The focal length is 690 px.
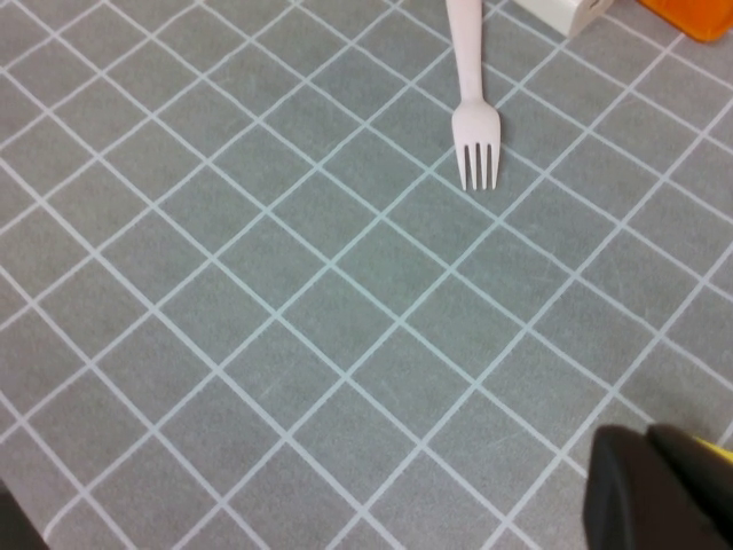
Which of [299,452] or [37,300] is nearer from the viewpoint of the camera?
[299,452]

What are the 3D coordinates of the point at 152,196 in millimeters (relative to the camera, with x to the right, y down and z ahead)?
(-117, -52, 386)

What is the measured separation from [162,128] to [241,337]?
14.2cm

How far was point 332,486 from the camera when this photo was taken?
318 millimetres

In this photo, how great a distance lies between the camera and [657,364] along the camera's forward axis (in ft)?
1.11

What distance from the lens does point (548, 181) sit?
0.38m

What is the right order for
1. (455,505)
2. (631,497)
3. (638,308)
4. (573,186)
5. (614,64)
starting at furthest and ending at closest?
(614,64)
(573,186)
(638,308)
(455,505)
(631,497)

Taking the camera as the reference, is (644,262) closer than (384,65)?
Yes

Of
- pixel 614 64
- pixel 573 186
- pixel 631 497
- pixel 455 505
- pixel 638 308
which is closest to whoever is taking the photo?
pixel 631 497

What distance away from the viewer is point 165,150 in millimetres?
399

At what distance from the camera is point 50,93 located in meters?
0.42

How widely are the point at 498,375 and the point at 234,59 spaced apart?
0.816 ft

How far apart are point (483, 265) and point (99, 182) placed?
0.22 metres

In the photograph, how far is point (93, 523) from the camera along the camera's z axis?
314mm

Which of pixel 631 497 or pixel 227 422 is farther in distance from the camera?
pixel 227 422

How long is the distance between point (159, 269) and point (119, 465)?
10.2 centimetres

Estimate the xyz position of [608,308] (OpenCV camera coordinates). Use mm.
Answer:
(123, 9, 352)

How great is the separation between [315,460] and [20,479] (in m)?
0.14

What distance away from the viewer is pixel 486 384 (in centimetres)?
33.7

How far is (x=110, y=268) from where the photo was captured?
368mm

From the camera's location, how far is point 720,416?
328 mm

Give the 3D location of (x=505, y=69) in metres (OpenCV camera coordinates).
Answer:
(0.084, -0.132, 0.417)

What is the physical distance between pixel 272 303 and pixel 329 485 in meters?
0.10
